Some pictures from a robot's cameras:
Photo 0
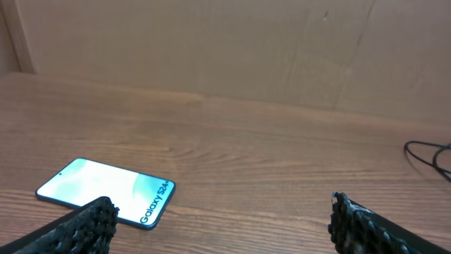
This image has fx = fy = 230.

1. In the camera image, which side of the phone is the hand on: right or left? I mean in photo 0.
right
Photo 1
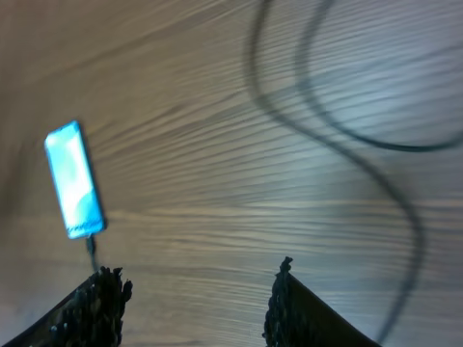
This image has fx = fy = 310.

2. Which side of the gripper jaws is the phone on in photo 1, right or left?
left
